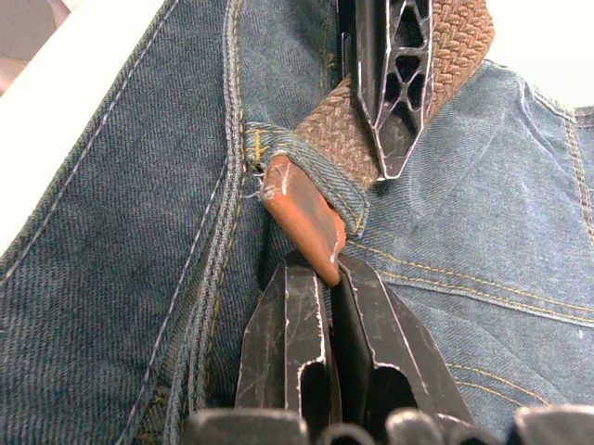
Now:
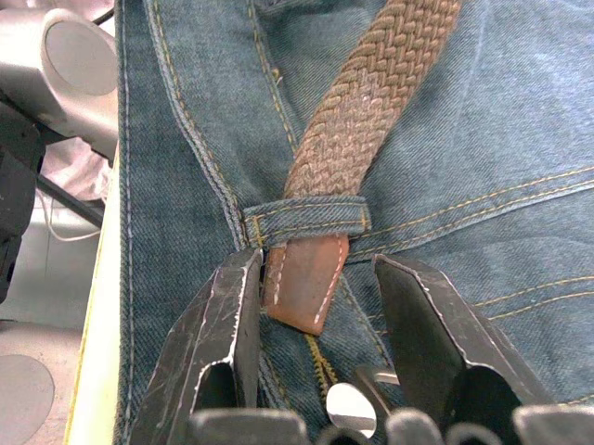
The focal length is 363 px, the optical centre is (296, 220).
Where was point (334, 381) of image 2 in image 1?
out of view
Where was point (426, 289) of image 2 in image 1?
on the gripper
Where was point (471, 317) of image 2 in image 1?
on the gripper
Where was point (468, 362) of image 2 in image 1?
on the gripper
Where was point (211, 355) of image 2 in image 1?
on the gripper
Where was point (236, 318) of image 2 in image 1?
on the gripper
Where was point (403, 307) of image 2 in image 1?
on the gripper
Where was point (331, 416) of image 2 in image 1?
out of view
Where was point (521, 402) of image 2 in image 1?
on the gripper
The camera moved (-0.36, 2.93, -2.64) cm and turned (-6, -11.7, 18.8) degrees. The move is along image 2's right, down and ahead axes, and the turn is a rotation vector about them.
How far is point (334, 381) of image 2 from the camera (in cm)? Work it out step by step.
In image 1: out of view, so can't triangulate
Depth by eye ≈ 9.7 cm
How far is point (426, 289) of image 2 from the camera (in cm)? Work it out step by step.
In image 1: it moves with the camera, so can't triangulate
Depth by eye ≈ 7.4 cm
